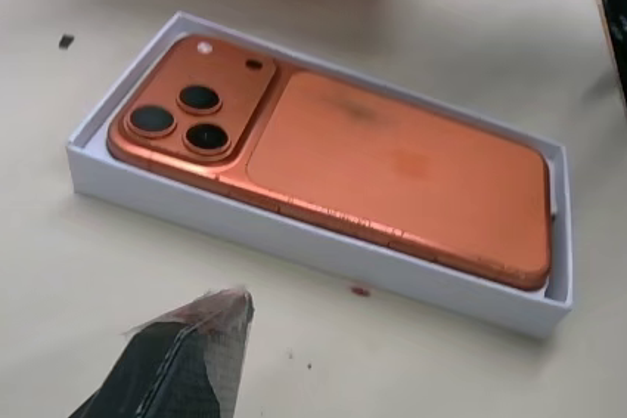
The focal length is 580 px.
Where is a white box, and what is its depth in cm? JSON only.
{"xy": [102, 176], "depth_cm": 19.3}
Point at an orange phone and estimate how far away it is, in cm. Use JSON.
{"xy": [236, 123], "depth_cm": 21.0}
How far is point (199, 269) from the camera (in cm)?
19.6
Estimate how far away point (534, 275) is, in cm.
20.4
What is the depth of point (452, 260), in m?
0.201
